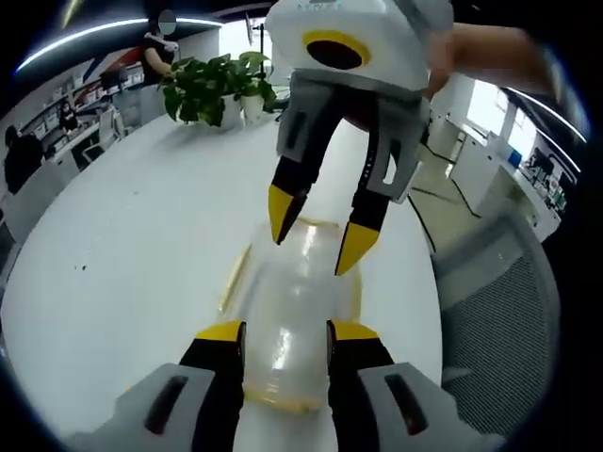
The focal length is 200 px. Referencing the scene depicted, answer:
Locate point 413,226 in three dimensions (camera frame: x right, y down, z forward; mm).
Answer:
(222, -3, 330)

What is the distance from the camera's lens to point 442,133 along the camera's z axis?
2.49 m

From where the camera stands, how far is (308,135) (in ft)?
0.42

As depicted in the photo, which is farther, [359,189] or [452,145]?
[452,145]

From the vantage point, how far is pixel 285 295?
0.23 metres

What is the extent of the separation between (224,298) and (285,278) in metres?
0.08

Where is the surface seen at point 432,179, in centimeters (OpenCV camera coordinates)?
(180.9, -64.0, 211.0)

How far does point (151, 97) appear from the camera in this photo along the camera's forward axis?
87.2cm

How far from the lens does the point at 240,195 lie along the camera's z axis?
13.81 inches

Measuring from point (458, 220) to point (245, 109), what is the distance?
86.23 inches

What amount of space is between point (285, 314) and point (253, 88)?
611 millimetres

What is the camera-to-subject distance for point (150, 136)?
61.3 centimetres

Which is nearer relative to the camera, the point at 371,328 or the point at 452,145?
the point at 371,328

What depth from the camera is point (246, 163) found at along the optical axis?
43.1 centimetres

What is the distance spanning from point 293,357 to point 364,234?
0.15 meters

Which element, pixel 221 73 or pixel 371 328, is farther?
pixel 221 73

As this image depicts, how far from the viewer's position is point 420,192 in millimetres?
1849

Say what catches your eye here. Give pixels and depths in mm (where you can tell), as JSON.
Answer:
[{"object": "clear plastic food container", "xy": [300, 311]}, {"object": "white worktop", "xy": [132, 245], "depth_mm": 255}]
